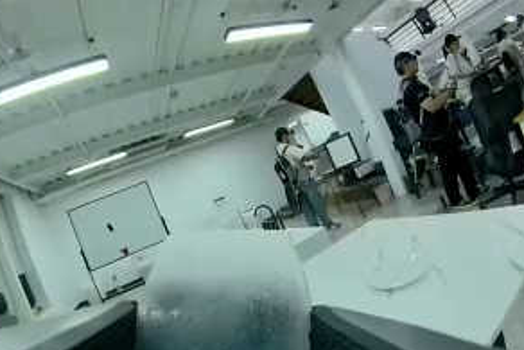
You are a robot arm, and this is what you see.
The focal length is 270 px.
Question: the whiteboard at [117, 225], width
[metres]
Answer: Looks like 1.22 meters.

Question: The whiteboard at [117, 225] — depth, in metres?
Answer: Approximately 3.68 meters.

